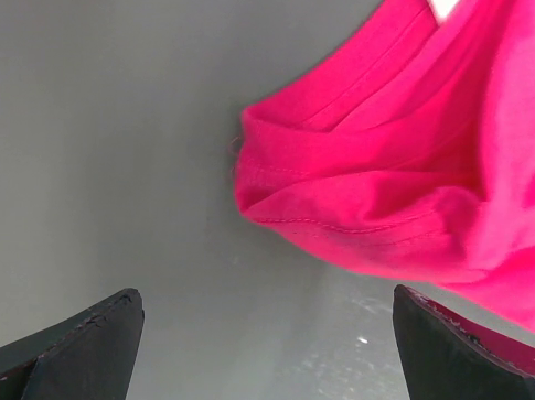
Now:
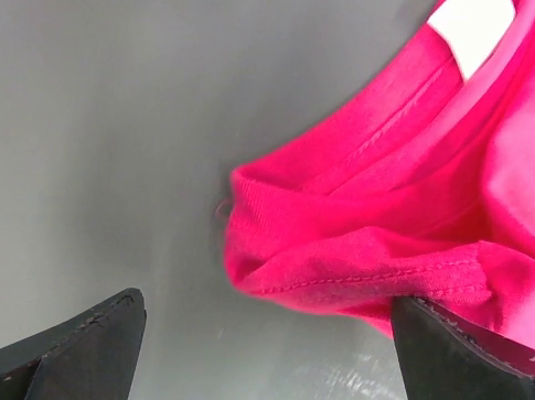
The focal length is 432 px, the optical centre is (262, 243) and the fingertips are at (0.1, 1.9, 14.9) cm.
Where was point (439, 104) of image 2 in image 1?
[418, 46]
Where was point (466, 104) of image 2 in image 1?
[442, 43]
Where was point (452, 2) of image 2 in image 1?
out of view
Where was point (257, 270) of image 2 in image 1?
[262, 204]
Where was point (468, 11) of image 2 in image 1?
out of view
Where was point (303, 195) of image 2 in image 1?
[304, 133]
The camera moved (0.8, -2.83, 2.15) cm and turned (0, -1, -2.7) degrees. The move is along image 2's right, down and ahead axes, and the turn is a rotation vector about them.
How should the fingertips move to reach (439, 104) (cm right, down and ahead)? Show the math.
In image 1: (418, 46)
Lens distortion: small
Without the rotation = (418, 46) rotated by (0, 1, 2.7) degrees = (436, 52)
Parallax in y = 52 − 104 = -52 px
Pixels from centre = 52 − 243 = -191 px
Depth = (focal length × move down − pixels from centre × move ahead) / parallax = (432 × (-2.83) − (-191) × 2.15) / (-52) = (-1222.56 − (-410.65)) / (-52) = -811.91 / (-52) = 15.6 cm
Right of the camera = (x − centre x) × depth / focal length = (439 − 262) × 15.6 / 432 = 6.4 cm
Down from the camera = (y − centre y) × depth / focal length = (104 − 243) × 15.6 / 432 = -5.0 cm
From the fingertips = (right, down, depth) − fingertips = (6.4, -5.0, 15.6) − (0.1, 1.9, 14.9) = (6.3, -6.9, 0.7) cm
Is that point where the fingertips would close? no
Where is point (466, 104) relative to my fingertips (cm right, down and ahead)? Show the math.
In image 1: (442, 43)
Lens distortion: small
Without the rotation = (442, 43) rotated by (0, 1, 2.7) degrees = (460, 50)
Parallax in y = 50 − 104 = -54 px
Pixels from centre = 50 − 243 = -193 px
Depth = (focal length × move down − pixels from centre × move ahead) / parallax = (432 × (-2.83) − (-193) × 2.15) / (-54) = (-1222.56 − (-414.95)) / (-54) = -807.61 / (-54) = 15.0 cm
Right of the camera = (x − centre x) × depth / focal length = (466 − 262) × 15.0 / 432 = 7.1 cm
Down from the camera = (y − centre y) × depth / focal length = (104 − 243) × 15.0 / 432 = -4.8 cm
From the fingertips = (right, down, depth) − fingertips = (7.1, -4.8, 15.0) − (0.1, 1.9, 14.9) = (7.0, -6.7, 0.1) cm
Is that point where the fingertips would close? no
